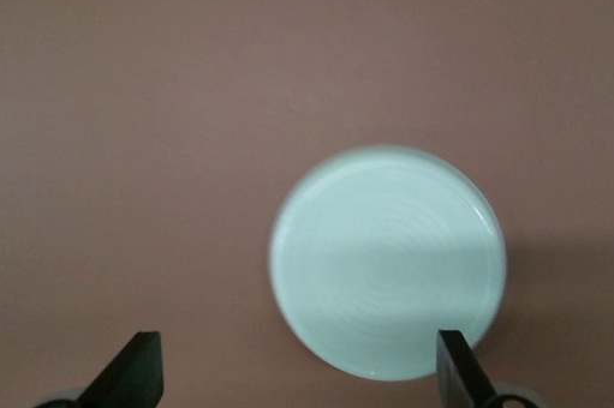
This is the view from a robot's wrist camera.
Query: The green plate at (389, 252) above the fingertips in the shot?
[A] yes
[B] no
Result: [A]
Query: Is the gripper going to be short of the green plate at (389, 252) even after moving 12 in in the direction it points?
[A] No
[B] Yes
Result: [A]
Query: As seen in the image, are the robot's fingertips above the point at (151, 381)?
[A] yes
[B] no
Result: [A]
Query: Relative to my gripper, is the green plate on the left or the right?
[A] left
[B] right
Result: [B]
